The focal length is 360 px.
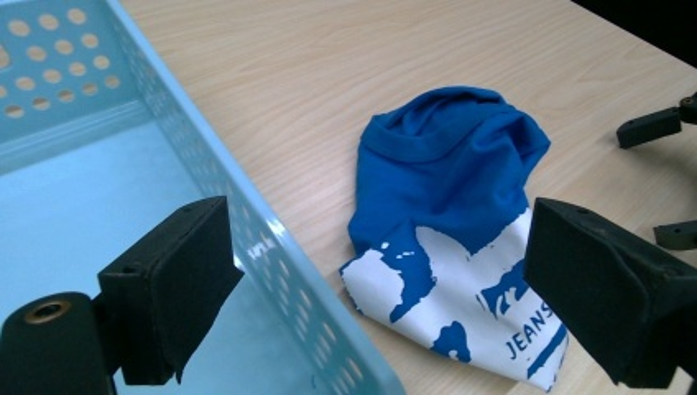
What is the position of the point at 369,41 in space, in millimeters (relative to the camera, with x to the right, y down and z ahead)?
(20, -155, 355)

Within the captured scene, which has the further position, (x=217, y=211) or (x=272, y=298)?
(x=272, y=298)

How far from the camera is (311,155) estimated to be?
0.866ft

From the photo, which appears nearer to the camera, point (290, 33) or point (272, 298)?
point (272, 298)

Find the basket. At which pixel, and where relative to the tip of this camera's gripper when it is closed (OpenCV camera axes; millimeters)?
(99, 165), offset (-178, -29, 126)

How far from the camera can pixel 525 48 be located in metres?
0.380

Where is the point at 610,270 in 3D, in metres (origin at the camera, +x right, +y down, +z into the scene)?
(0.051, 0.014, 0.069)

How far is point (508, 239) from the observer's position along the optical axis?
16.6 cm

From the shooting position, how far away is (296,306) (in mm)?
152

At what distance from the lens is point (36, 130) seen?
246mm

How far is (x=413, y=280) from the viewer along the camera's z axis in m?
0.188

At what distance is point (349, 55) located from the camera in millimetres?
340

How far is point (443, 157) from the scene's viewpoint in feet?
0.703

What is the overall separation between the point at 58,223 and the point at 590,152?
0.392 m

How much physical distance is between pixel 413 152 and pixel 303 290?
0.420 feet

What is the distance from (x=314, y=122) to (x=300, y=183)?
61 mm

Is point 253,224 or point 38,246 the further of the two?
point 38,246
